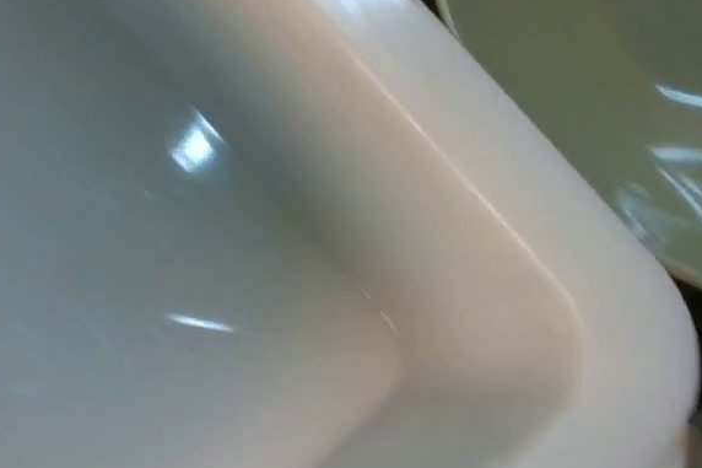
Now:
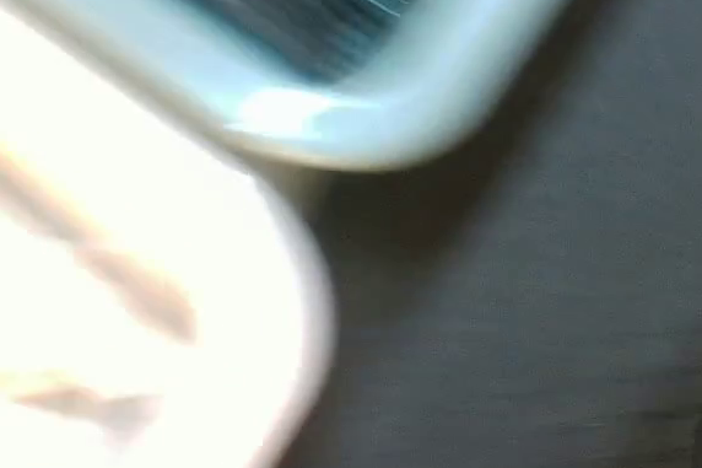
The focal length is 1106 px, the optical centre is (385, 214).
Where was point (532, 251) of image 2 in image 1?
out of view
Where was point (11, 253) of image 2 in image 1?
out of view
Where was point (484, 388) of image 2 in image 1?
out of view
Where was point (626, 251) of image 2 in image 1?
out of view
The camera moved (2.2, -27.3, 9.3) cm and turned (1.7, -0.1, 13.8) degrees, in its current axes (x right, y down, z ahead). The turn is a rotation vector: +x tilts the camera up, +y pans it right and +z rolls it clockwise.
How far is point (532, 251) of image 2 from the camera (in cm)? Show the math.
In image 1: out of view, so can't triangulate
Depth ≈ 32.3 cm
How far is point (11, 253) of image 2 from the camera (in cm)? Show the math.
In image 1: out of view, so can't triangulate
Depth ≈ 27.2 cm
